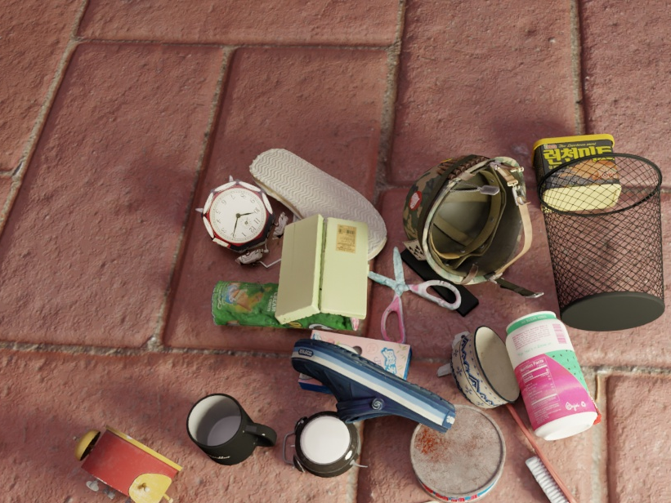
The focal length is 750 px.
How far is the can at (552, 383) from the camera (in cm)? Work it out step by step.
Edges: (524, 315), (571, 435)
Physical size parallel to the image plane ≈ 18.0 cm
Size in pixels = √((571 − 524)² + (435 − 315)²) = 129 px
Depth = focal length × physical size ÷ size in pixels = 750 × 18.0 ÷ 129 = 104.7 cm
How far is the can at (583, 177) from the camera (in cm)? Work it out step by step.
Edges: (534, 173), (617, 173)
Physical size parallel to the image plane ≈ 13.6 cm
Size in pixels = 617 − 534 = 83 px
Depth = focal length × physical size ÷ size in pixels = 750 × 13.6 ÷ 83 = 122.9 cm
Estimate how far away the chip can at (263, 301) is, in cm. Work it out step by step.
Edges: (211, 312), (356, 320)
Physical size parallel to the image plane ≈ 22.1 cm
Size in pixels = √((356 − 211)² + (320 − 312)²) = 145 px
Depth = focal length × physical size ÷ size in pixels = 750 × 22.1 ÷ 145 = 114.3 cm
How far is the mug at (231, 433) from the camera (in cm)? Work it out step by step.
Edges: (207, 395), (270, 446)
Physical size parallel to the image plane ≈ 11.4 cm
Size in pixels = √((270 − 207)² + (446 − 395)²) = 81 px
Depth = focal length × physical size ÷ size in pixels = 750 × 11.4 ÷ 81 = 105.6 cm
